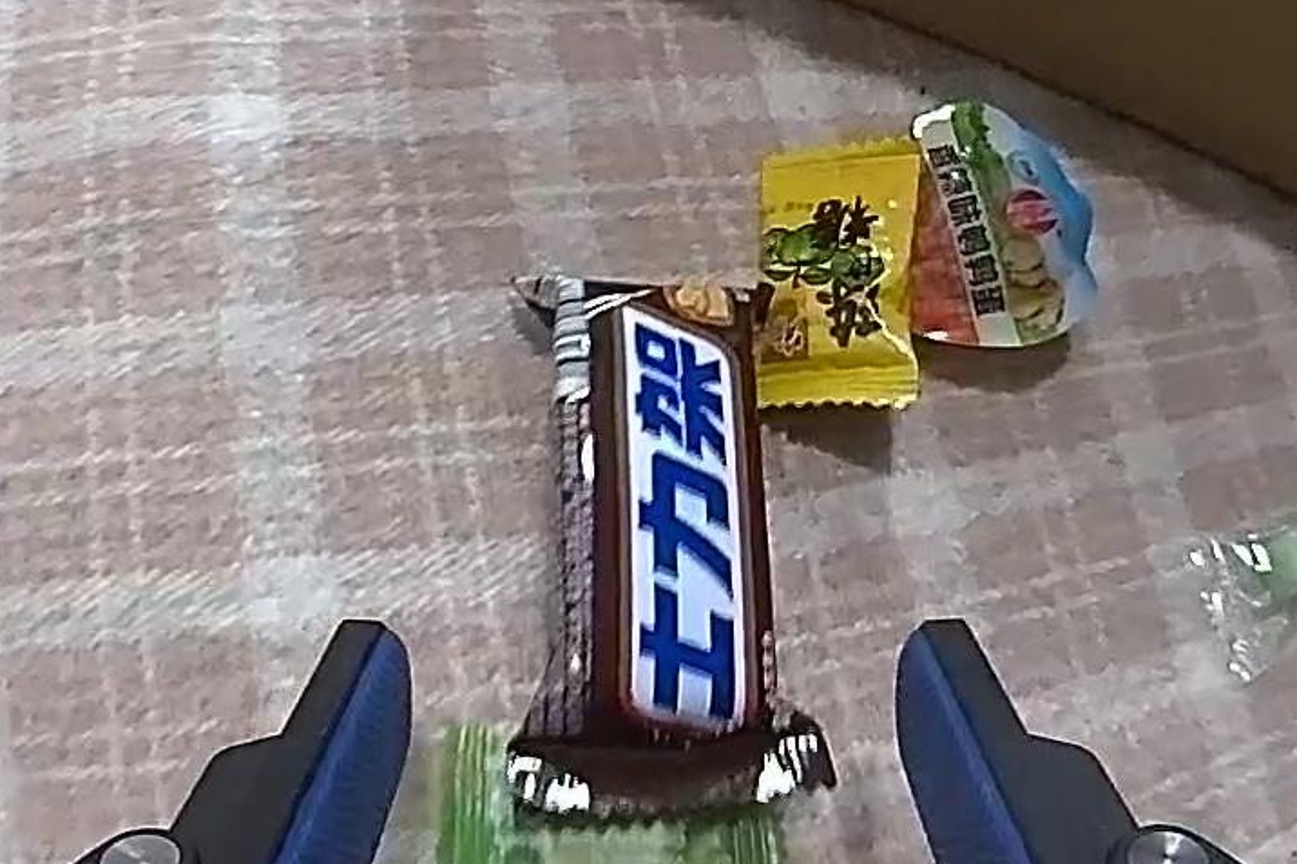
* **the yellow packet depth (from camera):** 17.6cm
* **grip width for the yellow packet:** 2.3cm
